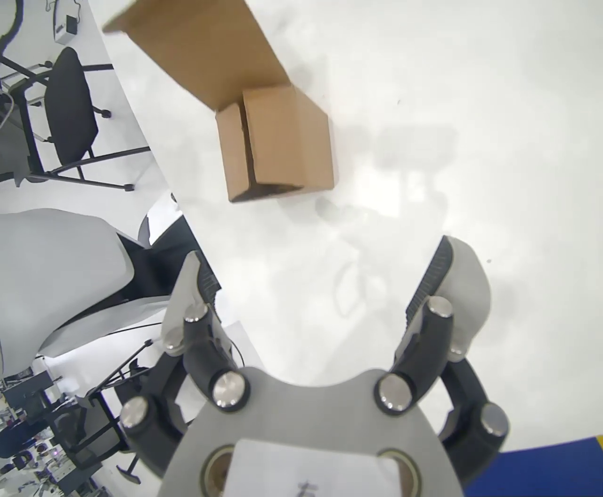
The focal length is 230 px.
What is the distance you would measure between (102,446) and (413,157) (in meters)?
2.424

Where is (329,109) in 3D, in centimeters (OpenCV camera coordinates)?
(2.1, -13.3, 23.0)

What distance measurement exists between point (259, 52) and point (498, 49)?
0.188 meters

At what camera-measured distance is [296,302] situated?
296 mm

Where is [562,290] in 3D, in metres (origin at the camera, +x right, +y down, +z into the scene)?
(0.217, 0.044, 0.183)

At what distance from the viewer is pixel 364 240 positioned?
24.3 cm

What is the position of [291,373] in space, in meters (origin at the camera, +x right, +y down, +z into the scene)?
(-0.025, 0.198, 0.327)

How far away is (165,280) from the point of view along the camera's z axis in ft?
2.347

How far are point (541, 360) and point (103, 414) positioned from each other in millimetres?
2306

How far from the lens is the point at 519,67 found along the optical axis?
0.165 meters

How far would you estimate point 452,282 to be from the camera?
0.259ft

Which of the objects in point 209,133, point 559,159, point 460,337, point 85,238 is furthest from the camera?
point 85,238

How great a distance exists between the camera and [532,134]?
17.2cm

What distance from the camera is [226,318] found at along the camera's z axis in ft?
2.829

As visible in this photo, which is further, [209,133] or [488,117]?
[209,133]

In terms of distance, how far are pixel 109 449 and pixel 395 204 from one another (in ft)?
7.842

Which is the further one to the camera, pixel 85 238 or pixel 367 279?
pixel 85 238

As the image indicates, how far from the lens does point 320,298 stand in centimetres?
27.9

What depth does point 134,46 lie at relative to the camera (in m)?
0.327

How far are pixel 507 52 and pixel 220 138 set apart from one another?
24.4 centimetres

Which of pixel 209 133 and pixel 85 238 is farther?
pixel 85 238

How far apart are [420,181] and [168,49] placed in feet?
0.723

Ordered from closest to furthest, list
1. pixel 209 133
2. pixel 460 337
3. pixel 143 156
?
1. pixel 460 337
2. pixel 209 133
3. pixel 143 156
